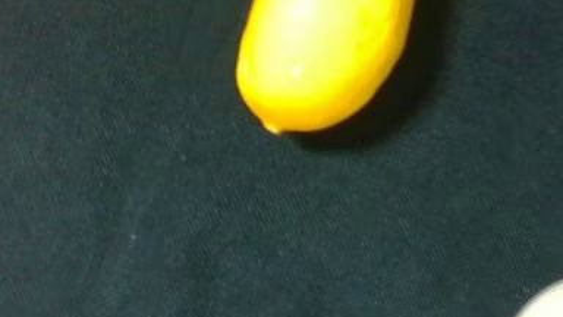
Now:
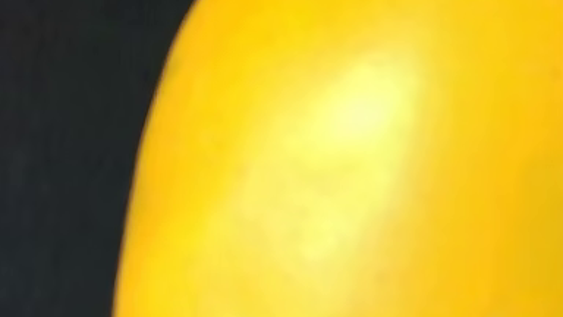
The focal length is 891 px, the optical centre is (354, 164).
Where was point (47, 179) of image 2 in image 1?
[100, 55]
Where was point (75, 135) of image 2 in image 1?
[123, 24]
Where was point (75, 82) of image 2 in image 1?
out of view
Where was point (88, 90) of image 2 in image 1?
out of view
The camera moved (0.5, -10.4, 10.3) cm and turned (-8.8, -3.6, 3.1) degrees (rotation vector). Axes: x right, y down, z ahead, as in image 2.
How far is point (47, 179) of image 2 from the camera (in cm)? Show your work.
Same point in image 1: (100, 55)
Lens distortion: small
With the camera's turn undone = (100, 55) rotated by (8.8, 3.6, -3.1) degrees = (144, -72)
Disparity in y = -72 − 179 = -251 px
Pixels from centre = -72 − 164 = -236 px
Depth = (focal length × move down − pixels from centre × move ahead) / disparity = (891 × (-10.4) − (-236) × 10.3) / (-251) = (-9266.4 − (-2430.8)) / (-251) = -6835.6 / (-251) = 27.2 cm
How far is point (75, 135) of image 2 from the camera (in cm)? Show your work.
Same point in image 1: (123, 24)
Lens distortion: small
With the camera's turn undone = (123, 24) rotated by (8.8, 3.6, -3.1) degrees = (164, -106)
Disparity in y = -106 − 135 = -241 px
Pixels from centre = -106 − 164 = -270 px
Depth = (focal length × move down − pixels from centre × move ahead) / disparity = (891 × (-10.4) − (-270) × 10.3) / (-241) = (-9266.4 − (-2781)) / (-241) = -6485.4 / (-241) = 26.9 cm
